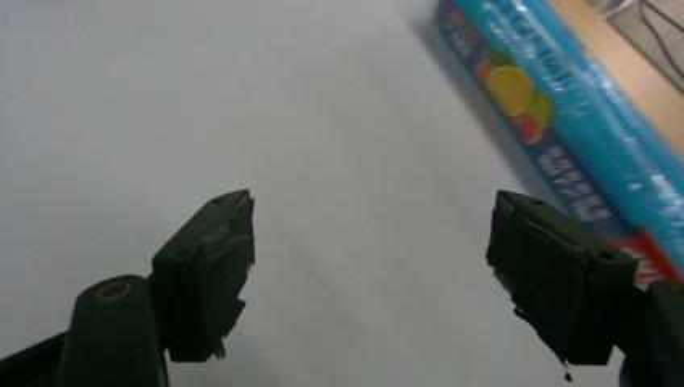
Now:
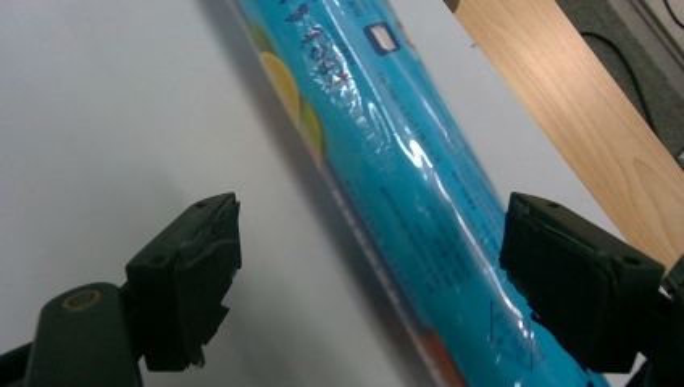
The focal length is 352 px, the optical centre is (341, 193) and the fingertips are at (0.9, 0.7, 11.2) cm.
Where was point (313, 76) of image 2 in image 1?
[546, 75]
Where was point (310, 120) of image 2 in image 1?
[540, 110]
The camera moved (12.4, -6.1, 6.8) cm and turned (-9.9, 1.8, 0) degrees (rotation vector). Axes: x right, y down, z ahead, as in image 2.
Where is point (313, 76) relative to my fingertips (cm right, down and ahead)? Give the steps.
Same point in image 1: (546, 75)
Lens distortion: small
With the camera's turn undone = (546, 75) rotated by (9.9, -1.8, 0) degrees = (546, 5)
Parallax in x = 546 - 313 = 233 px
Pixels from centre = 546 - 341 = 205 px
Depth = (focal length * move right - pixels from centre * move ahead) / parallax = (352 * 12.4 - 205 * 6.8) / 233 = (4364.8 - 1394) / 233 = 2970.8 / 233 = 12.8 cm
Right of the camera = (x - centre x) * depth / focal length = (313 - 341) * 12.8 / 352 = -1.0 cm
Down from the camera = (y - centre y) * depth / focal length = (76 - 193) * 12.8 / 352 = -4.3 cm
Offset = (right, down, depth) - fingertips = (-1.0, -4.3, 12.8) - (0.9, 0.7, 11.2) = (-1.9, -5.0, 1.6) cm
Between the fingers? no
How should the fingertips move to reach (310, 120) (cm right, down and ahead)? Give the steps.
Same point in image 1: (540, 110)
Lens distortion: small
With the camera's turn undone = (540, 110) rotated by (9.9, -1.8, 0) degrees = (537, 45)
Parallax in x = 537 - 310 = 227 px
Pixels from centre = 537 - 341 = 196 px
Depth = (focal length * move right - pixels from centre * move ahead) / parallax = (352 * 12.4 - 196 * 6.8) / 227 = (4364.8 - 1332.8) / 227 = 3032 / 227 = 13.4 cm
Right of the camera = (x - centre x) * depth / focal length = (310 - 341) * 13.4 / 352 = -1.2 cm
Down from the camera = (y - centre y) * depth / focal length = (120 - 193) * 13.4 / 352 = -2.8 cm
Offset = (right, down, depth) - fingertips = (-1.2, -2.8, 13.4) - (0.9, 0.7, 11.2) = (-2.1, -3.5, 2.2) cm
Between the fingers? no
